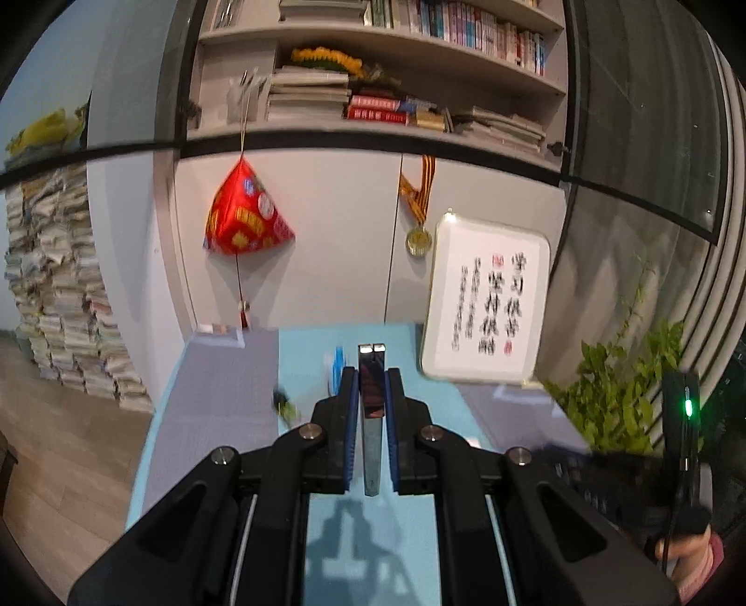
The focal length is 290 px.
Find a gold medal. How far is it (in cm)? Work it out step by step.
Pixel: (418, 238)
Endpoints: (408, 251), (428, 232)
Span in pixels = √((428 − 408)² + (251 − 232)²) = 28 px
True span ≈ 6.8 cm
Distance from the camera = focal length × true span / span in pixels = 290 × 6.8 / 28 = 70.4 cm
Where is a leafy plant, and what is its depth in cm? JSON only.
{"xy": [607, 404], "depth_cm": 49.3}
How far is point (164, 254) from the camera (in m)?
0.517
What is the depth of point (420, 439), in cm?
7.8
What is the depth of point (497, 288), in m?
0.401
